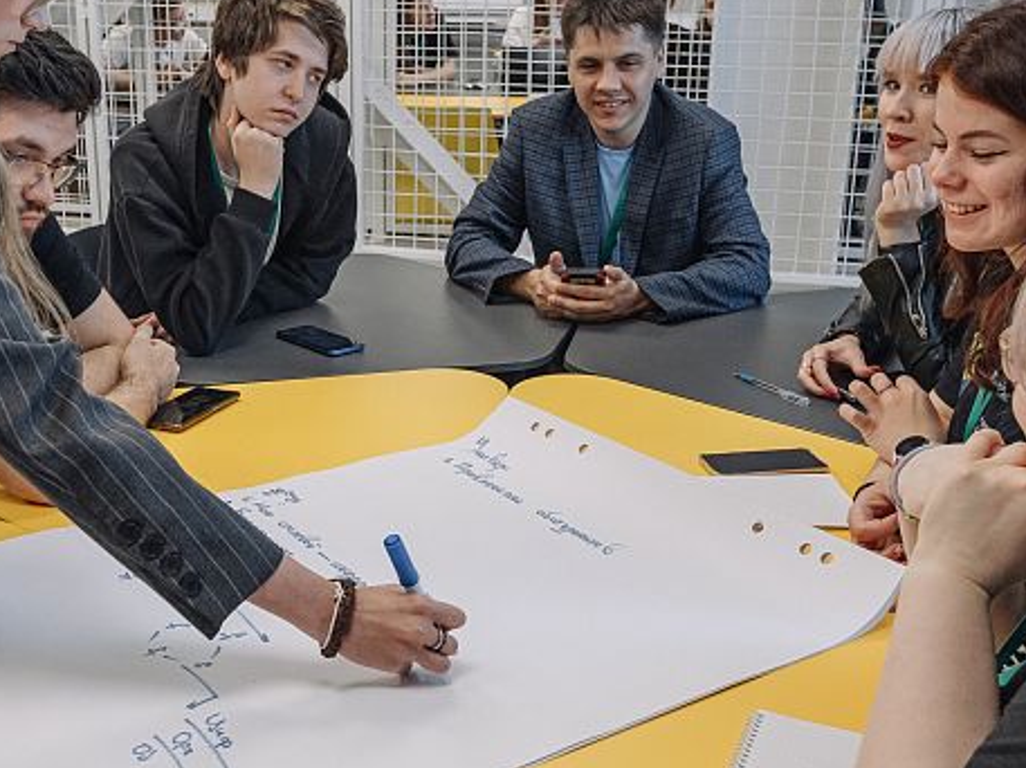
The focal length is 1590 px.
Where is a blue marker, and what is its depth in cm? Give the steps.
Pixel: (411, 587)
Edges: (394, 533), (436, 681)
Size in the image = √((436 - 394)² + (681 - 533)²) = 154 px
Physical size ≈ 12.9 cm
Distance = focal length · physical size / size in the image = 1590 · 12.9 / 154 = 133.2 cm
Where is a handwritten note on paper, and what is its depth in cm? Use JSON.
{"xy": [268, 735], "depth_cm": 118.6}
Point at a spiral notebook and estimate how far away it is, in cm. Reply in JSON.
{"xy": [784, 766], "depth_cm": 117.1}
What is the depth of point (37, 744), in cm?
117.0
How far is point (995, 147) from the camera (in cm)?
168.6
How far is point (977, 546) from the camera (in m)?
1.08
